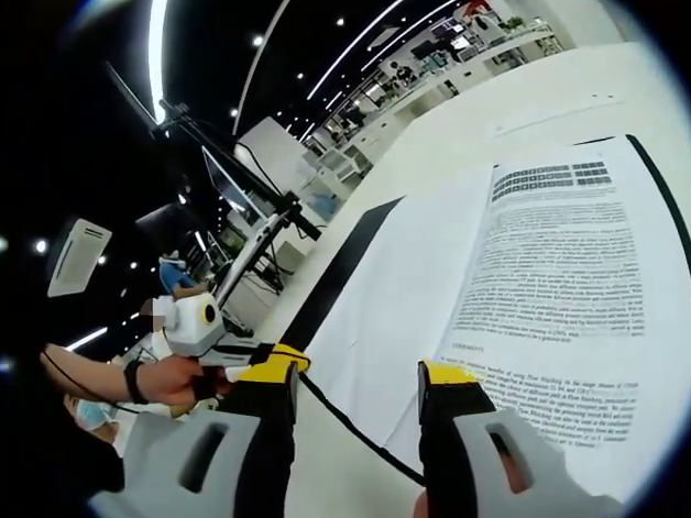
Estimate the camera's range to the point at (506, 215).
From the viewpoint of this photo, the point at (506, 215) is 16.5 cm away.
Is the point at (398, 341) or is the point at (284, 102) the farther one from the camera?
Measured from the camera, the farther of the point at (398, 341) and the point at (284, 102) is the point at (284, 102).
distance from camera to the point at (468, 178)?
The camera is separated from the point at (468, 178) by 25.1 cm.
Measure how far the point at (223, 105) and the point at (468, 178) are from each other.
Measured in 3D, the distance from the point at (223, 105) to the point at (468, 178) is 417.6 cm.
